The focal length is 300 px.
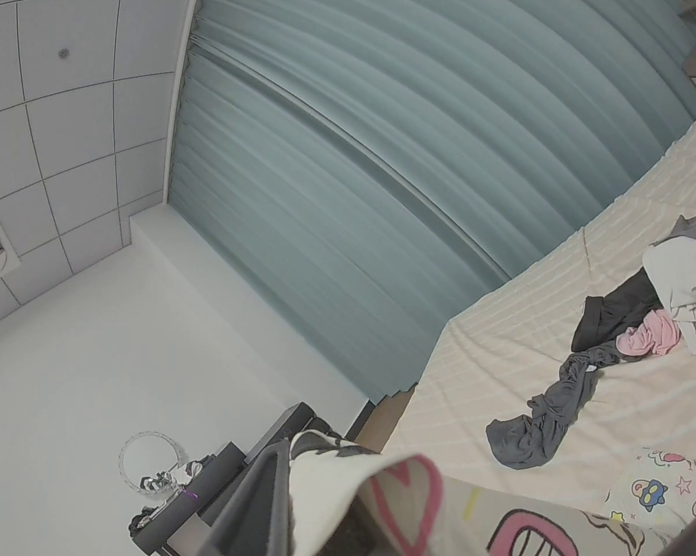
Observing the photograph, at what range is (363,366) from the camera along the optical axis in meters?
2.48

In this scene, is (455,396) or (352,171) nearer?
(455,396)

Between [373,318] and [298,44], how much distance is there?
5.928ft

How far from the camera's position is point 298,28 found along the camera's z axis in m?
1.34

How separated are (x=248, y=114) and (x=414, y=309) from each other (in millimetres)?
1683

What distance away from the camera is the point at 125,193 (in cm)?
216.9

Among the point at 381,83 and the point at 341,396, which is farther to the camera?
the point at 341,396

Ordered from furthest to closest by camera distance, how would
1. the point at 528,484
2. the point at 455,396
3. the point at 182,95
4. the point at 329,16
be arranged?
the point at 182,95, the point at 329,16, the point at 455,396, the point at 528,484

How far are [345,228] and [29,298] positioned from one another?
2.92 m

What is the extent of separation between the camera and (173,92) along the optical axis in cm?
186.2

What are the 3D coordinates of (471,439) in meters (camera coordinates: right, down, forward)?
(0.336, 0.410, 0.709)

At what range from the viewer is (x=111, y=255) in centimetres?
245.6

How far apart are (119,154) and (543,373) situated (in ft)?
9.34

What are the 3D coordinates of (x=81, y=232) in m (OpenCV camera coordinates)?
(-2.327, -0.443, 1.960)

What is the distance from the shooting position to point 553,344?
0.73 metres

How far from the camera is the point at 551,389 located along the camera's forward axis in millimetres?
563

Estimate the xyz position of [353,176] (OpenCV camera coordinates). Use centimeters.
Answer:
(4.3, -58.3, 168.2)

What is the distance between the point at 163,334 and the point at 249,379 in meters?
0.92

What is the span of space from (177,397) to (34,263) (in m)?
1.74

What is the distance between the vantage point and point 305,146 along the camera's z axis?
1.71 meters

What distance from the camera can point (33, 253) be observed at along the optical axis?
1.58 m

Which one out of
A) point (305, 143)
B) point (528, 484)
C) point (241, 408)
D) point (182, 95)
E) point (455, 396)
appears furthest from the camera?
point (241, 408)

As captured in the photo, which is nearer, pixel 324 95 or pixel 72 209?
pixel 324 95
